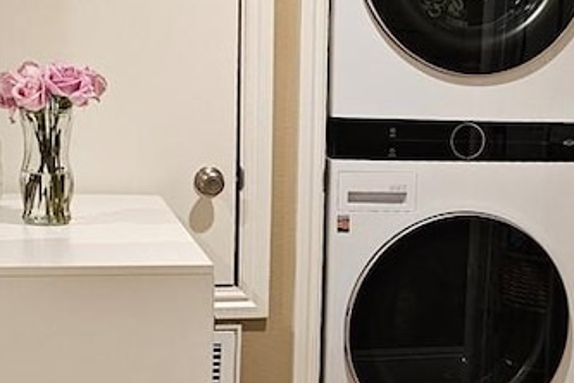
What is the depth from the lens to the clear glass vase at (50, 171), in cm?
254.7
